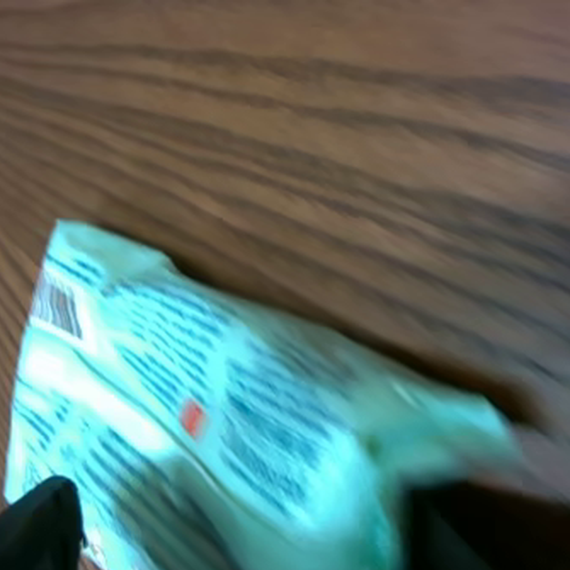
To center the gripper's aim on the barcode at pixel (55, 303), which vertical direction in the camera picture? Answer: Up
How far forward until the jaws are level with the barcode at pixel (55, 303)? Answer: 5.2 cm
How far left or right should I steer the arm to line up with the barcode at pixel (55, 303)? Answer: Left by 4.7 cm
